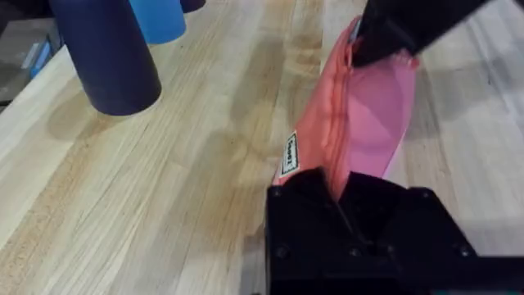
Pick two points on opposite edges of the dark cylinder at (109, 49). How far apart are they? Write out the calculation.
Real span: about 6.6 cm
Edges: (73, 64), (141, 36)
Apparent span = sqrt((141 - 73)^2 + (64 - 36)^2) = 74 px
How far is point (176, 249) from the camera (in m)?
0.235
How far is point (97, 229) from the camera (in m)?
0.239
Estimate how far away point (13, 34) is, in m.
1.564
